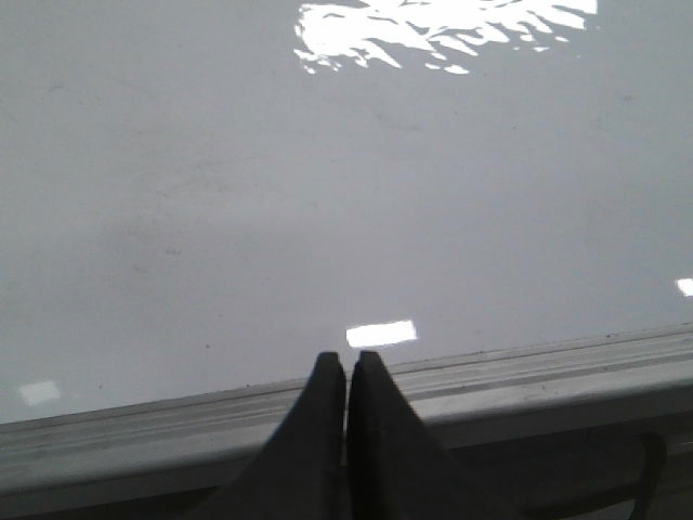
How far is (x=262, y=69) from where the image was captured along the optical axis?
0.192 metres

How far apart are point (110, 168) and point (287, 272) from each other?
0.070 metres

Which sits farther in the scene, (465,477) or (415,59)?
(415,59)

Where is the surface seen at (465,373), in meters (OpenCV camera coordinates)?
(0.040, 0.045, 0.181)

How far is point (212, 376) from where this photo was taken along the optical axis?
17.5cm

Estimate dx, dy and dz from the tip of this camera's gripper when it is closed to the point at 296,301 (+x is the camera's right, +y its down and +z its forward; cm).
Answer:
(-1.7, -1.2, 6.4)

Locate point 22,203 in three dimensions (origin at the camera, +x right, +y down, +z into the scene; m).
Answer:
(-0.109, -0.012, 0.181)

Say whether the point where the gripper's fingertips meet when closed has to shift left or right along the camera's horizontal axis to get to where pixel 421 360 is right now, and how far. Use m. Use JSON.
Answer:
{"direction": "right", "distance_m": 0.025}

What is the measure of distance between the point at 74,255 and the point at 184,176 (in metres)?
0.044

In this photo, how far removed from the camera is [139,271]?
0.179 metres

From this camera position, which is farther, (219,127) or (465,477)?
(219,127)

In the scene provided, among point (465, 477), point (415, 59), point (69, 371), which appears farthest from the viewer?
point (415, 59)

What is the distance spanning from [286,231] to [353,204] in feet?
0.082

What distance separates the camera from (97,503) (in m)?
0.179

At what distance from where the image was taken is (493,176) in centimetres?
18.9

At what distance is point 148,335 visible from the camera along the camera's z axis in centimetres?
17.6

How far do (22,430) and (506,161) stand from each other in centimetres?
18.4

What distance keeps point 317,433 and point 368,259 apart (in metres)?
0.106

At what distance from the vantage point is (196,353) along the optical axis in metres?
0.176

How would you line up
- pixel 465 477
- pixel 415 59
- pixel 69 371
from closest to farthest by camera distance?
pixel 465 477 → pixel 69 371 → pixel 415 59

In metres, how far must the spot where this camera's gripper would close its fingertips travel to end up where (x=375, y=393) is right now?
0.025

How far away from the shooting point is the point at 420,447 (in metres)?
0.078

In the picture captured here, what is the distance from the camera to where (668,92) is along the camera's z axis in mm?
195

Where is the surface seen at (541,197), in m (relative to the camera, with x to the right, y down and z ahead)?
(0.068, -0.014, 0.188)

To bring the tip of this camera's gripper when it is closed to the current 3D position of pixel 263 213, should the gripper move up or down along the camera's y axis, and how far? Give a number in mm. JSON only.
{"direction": "up", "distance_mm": 41}

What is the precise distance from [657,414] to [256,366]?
0.143 metres
